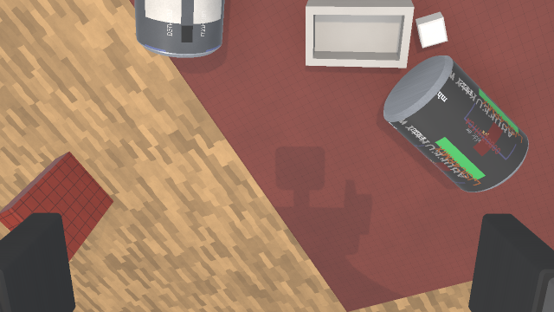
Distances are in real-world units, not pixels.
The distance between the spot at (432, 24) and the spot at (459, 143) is 101 millimetres.
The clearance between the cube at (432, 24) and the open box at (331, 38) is 6 millimetres.
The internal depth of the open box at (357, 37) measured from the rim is 20 millimetres.
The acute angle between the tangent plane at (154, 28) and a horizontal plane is 14°.
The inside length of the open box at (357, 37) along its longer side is 75 millimetres.
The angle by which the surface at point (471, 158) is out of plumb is 87°.
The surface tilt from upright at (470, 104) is 45°.
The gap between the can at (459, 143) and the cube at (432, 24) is 10 millimetres.
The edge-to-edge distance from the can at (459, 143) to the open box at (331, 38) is 12 millimetres.
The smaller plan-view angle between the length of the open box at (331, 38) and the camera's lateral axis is 2°.
